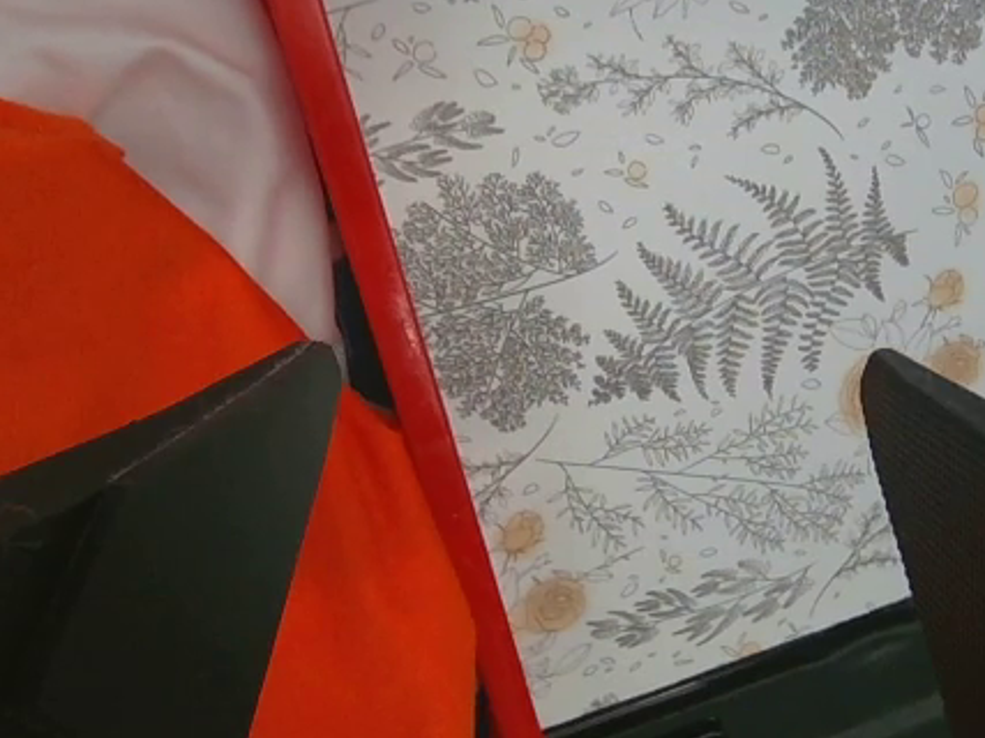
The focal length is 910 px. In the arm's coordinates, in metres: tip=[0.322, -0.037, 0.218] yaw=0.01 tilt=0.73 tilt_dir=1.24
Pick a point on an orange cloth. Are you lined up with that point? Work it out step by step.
Orange cloth: pixel (56, 307)
Where the gripper would land if it went straight down: (440, 194)
Gap right in the picture ≈ -0.108 m
Gap up in the picture ≈ -0.012 m
Picture right, in the arm's axes = (cos(yaw), sin(yaw)) = (cos(0.01), sin(0.01)) = (1.000, 0.010)
Picture up, in the arm's axes = (-sin(yaw), cos(yaw)) = (-0.010, 1.000)
Move = gap right × picture right + gap up × picture up = -0.108 × (1.000, 0.010) + (-0.012) × (-0.010, 1.000) = (-0.108, -0.013) m
Target = tip + move = (0.322, -0.037) + (-0.108, -0.013) = (0.214, -0.050) m
Length of the move = √((-0.108)² + (-0.013)²) = 0.109 m
Lined up (within 0.02 m)? 0.109 ≥ 0.02, so no
